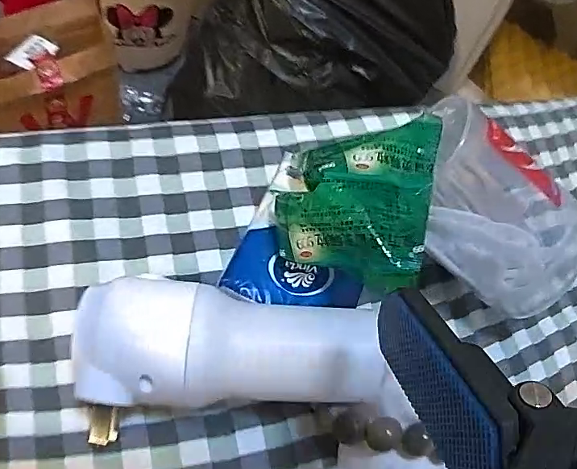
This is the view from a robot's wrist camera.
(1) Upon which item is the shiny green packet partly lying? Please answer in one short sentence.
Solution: The green packet is partly lying on top of a blue and white pack.
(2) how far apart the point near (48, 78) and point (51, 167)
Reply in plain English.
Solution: Approximately 44.6 cm.
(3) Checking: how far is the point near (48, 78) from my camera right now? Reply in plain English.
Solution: Roughly 55.6 cm from the viewpoint.
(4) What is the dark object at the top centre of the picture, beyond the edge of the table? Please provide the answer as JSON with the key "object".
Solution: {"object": "black plastic bag"}
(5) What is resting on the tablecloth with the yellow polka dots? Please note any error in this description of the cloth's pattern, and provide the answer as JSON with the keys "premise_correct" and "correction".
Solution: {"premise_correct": false, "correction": "The tablecloth does not have yellow polka dots; it has a dark grey and white checked pattern."}
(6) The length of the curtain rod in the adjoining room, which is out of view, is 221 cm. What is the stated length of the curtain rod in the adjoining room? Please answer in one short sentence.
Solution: The stated length of the curtain rod is 221 cm.
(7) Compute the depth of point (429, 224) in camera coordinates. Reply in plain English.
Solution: Somewhere near 18.6 cm.
